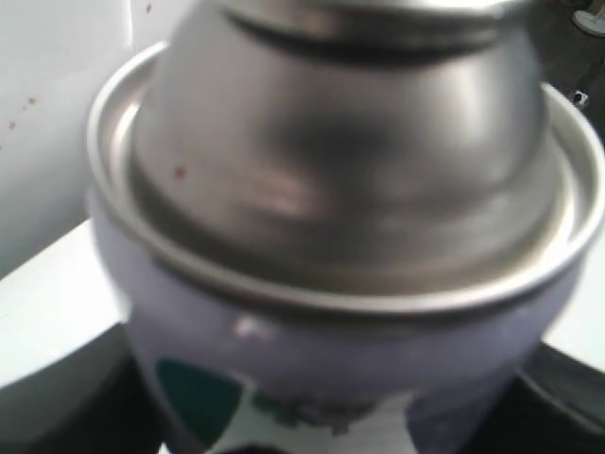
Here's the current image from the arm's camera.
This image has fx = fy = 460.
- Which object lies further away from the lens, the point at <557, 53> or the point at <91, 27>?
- The farther one is the point at <557, 53>.
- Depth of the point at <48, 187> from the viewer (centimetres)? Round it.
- It's about 54 cm away.
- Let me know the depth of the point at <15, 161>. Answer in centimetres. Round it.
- Somewhere near 49 cm.
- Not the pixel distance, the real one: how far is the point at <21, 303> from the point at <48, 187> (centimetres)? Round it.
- Close to 15 cm.
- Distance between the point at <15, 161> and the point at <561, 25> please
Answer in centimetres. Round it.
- I'd say 232 cm.
